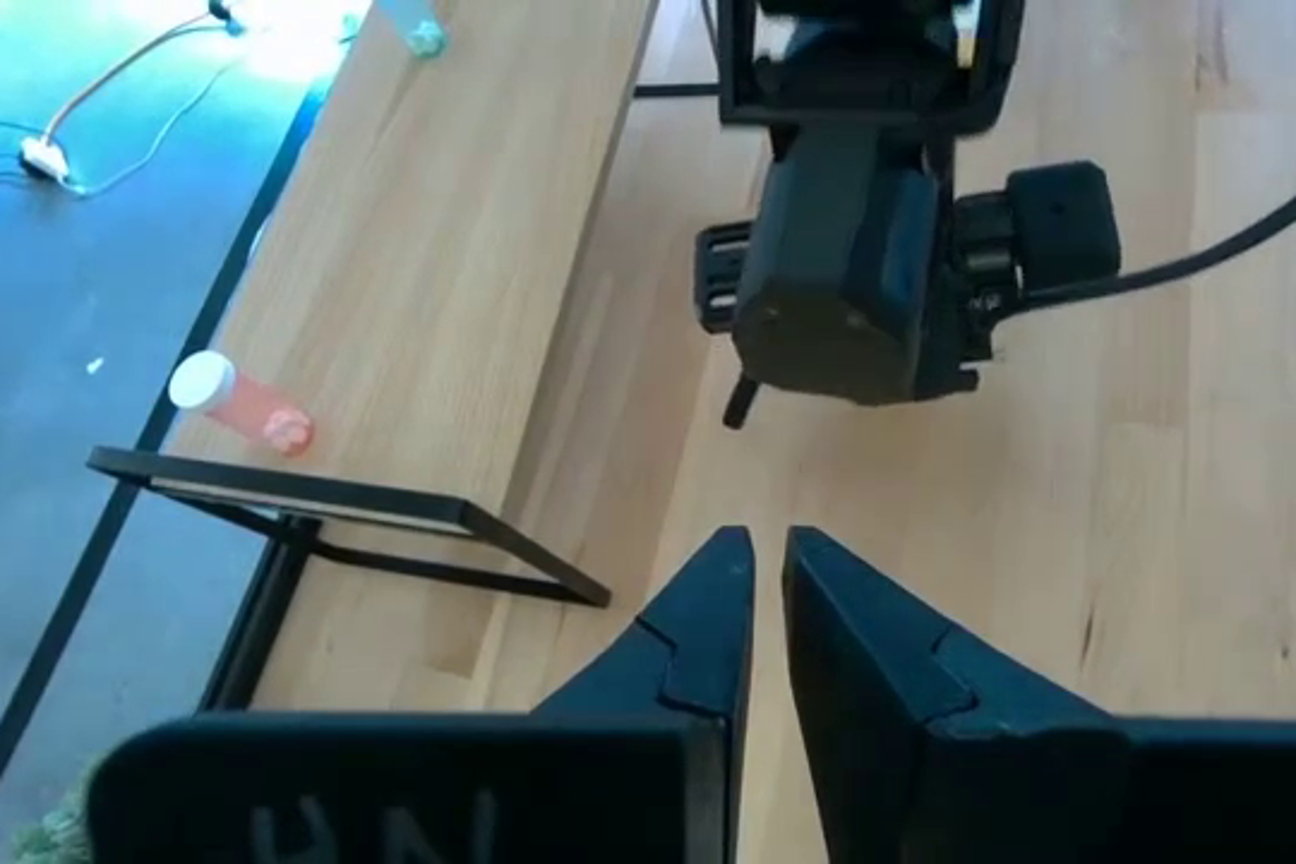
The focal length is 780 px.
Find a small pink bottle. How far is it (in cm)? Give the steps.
Position in the image: (212, 392)
Edge pixels: (178, 369), (311, 436)
Size in pixels = √((311 - 178)² + (436 - 369)²) = 149 px
Actual size ≈ 6.4 cm
Distance from the camera = focal length · actual size / size in pixels = 780 · 6.4 / 149 = 33.5 cm
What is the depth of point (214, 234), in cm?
182.5
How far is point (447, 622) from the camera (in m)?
0.485
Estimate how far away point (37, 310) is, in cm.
186.6
